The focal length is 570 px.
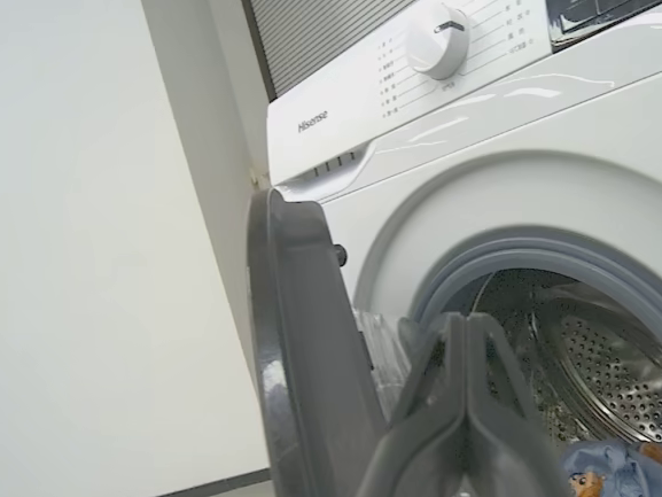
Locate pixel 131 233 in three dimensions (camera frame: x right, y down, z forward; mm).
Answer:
(-555, -44, 1749)

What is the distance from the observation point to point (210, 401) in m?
1.747

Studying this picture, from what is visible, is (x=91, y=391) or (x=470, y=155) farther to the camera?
(x=91, y=391)

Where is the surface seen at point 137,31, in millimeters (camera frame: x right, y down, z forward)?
(-530, -608, 1686)

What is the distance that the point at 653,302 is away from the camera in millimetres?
323

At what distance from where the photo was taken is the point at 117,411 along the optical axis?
181.8 centimetres

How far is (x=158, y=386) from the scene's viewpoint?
178.0 centimetres

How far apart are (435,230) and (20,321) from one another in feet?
5.647

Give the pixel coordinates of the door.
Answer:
[294,377]

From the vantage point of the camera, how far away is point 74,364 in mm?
1829

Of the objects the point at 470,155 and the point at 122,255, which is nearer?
the point at 470,155

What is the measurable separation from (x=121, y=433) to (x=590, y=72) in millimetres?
1810

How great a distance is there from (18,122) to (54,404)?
828 millimetres

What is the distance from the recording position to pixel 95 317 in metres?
1.798

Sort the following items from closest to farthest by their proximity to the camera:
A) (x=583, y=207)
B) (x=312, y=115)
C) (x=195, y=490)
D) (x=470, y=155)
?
(x=583, y=207)
(x=470, y=155)
(x=312, y=115)
(x=195, y=490)

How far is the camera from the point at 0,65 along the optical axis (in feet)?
5.722

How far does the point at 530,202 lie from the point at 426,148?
99 millimetres

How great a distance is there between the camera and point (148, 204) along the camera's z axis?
172.9 centimetres
